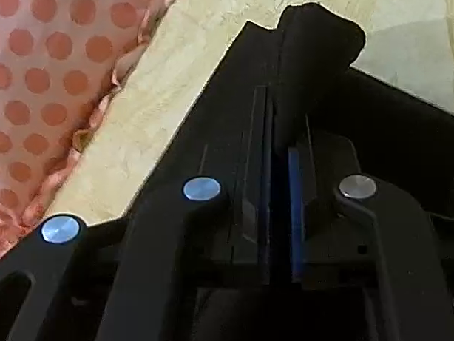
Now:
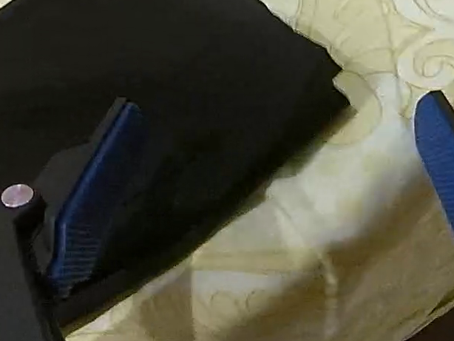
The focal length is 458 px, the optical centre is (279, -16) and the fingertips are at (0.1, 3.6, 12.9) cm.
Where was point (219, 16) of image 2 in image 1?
[402, 116]
